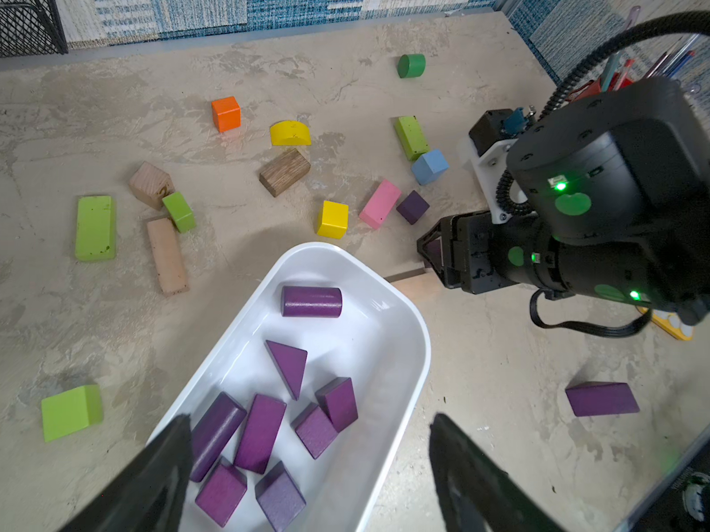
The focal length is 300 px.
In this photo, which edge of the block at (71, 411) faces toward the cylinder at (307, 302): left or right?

right

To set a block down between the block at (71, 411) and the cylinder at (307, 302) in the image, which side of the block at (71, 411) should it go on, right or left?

right

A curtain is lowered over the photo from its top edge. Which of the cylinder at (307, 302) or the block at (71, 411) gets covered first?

the cylinder

